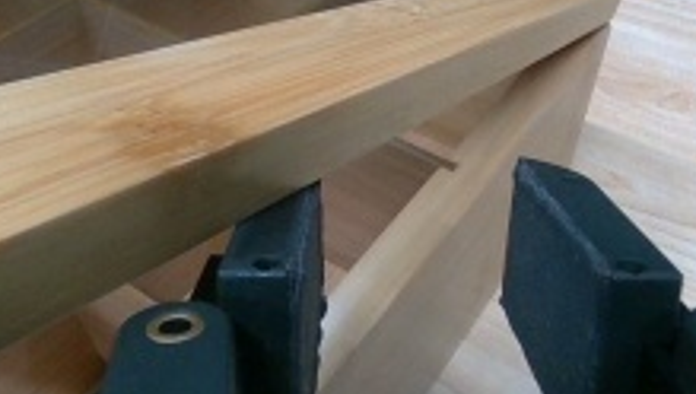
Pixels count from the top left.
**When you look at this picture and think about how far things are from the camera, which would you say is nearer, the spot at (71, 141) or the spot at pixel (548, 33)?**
Measured from the camera, the closer of the spot at (71, 141) and the spot at pixel (548, 33) is the spot at (71, 141).

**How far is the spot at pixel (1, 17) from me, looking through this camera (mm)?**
The spot at pixel (1, 17) has a depth from the camera of 257mm.

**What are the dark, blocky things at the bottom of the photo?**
They look like the jaws of a gripper.

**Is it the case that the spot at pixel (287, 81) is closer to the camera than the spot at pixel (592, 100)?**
yes

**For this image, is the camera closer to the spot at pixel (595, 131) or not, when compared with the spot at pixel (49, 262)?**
no

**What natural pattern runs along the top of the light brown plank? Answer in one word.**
Grain

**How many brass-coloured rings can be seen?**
There is one brass-coloured ring.

